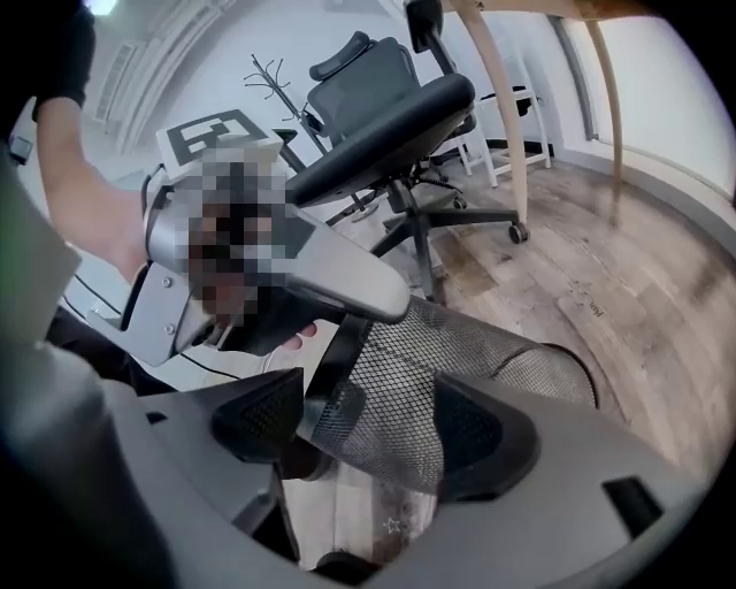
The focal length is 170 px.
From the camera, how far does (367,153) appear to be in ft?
0.840

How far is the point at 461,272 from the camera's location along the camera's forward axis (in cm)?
52.0

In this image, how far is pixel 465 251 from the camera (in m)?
0.570

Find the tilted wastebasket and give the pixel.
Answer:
(489,357)

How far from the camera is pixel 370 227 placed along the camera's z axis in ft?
4.000

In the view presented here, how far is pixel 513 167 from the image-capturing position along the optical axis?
34.4cm

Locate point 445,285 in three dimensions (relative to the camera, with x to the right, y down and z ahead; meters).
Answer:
(0.240, -0.010, 0.522)

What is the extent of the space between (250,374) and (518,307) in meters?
1.156

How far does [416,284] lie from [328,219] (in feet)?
5.288

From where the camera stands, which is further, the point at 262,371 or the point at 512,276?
the point at 262,371

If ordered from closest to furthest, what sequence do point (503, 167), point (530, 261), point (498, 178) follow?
point (530, 261), point (503, 167), point (498, 178)

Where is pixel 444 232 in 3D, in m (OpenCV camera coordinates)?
(0.328, -0.246, 0.709)

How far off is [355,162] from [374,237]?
2.636 ft

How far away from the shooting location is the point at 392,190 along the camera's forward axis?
1.514 ft

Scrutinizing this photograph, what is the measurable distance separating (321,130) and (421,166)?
986mm

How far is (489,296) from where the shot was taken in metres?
0.413

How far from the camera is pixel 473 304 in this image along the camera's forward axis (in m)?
0.426

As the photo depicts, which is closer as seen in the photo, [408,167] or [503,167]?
[408,167]
